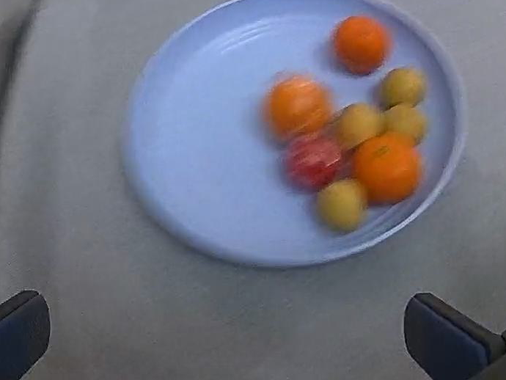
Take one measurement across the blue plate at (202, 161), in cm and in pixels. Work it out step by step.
Real size ≈ 19.8 cm
Opposite edges: (127, 126), (466, 126)
Apparent size = 466 - 127 = 339 px
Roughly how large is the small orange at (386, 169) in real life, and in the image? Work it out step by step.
Real size ≈ 3.7 cm
Opposite edges: (386, 133), (386, 202)
Apparent size = 202 - 133 = 69 px
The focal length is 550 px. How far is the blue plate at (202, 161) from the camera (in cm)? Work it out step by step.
Distance = focal length × real size / apparent size = 550 × 19.8 / 339 = 32.1 cm
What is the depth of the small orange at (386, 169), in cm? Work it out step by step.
Distance = focal length × real size / apparent size = 550 × 3.7 / 69 = 29.5 cm
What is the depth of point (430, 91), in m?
0.311
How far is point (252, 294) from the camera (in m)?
0.286
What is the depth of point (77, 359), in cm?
28.1
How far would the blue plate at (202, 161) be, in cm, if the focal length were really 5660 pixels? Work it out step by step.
Distance = focal length × real size / apparent size = 5660 × 19.8 / 339 = 330.6 cm
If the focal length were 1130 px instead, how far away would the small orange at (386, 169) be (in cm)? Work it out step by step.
Distance = focal length × real size / apparent size = 1130 × 3.7 / 69 = 60.6 cm
